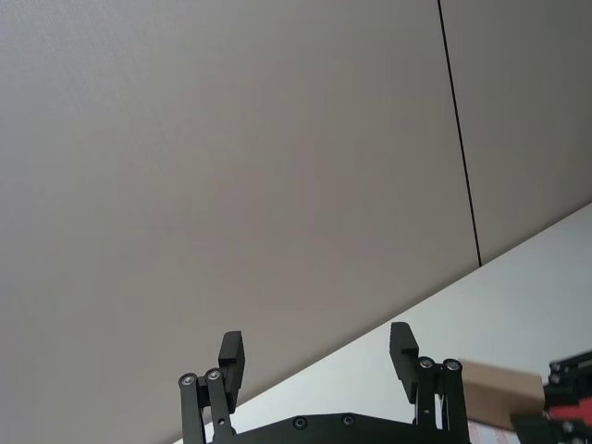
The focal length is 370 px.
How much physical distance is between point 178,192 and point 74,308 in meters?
0.149

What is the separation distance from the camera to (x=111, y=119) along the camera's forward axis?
333mm

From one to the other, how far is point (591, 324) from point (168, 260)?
1.426 feet

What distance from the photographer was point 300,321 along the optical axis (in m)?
0.461

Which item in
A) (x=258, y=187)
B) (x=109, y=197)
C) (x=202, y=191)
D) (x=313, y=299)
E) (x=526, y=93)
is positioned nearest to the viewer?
(x=109, y=197)

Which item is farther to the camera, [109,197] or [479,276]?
[479,276]

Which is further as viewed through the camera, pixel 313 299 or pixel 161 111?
pixel 313 299

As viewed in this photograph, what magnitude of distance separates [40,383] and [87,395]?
0.045m

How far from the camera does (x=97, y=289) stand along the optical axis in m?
0.354

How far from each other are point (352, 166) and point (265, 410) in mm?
292

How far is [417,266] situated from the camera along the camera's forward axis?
531 mm

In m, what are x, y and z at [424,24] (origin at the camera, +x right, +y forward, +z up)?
(0.165, 0.460, 0.254)

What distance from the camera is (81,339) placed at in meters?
0.356

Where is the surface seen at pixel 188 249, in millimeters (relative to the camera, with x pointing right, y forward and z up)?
(-113, 385, -27)

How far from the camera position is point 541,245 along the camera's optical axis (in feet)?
1.633

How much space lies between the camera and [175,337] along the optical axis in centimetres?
39.6

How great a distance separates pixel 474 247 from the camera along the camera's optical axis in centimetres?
57.7

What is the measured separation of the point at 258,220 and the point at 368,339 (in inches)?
7.28

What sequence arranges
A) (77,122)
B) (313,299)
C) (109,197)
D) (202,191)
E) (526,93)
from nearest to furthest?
(77,122)
(109,197)
(202,191)
(313,299)
(526,93)

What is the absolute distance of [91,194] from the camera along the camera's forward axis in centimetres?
33.7

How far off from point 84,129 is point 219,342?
0.860 ft

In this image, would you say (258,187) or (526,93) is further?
(526,93)

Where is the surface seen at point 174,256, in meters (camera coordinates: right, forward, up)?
(-0.126, 0.380, -0.035)
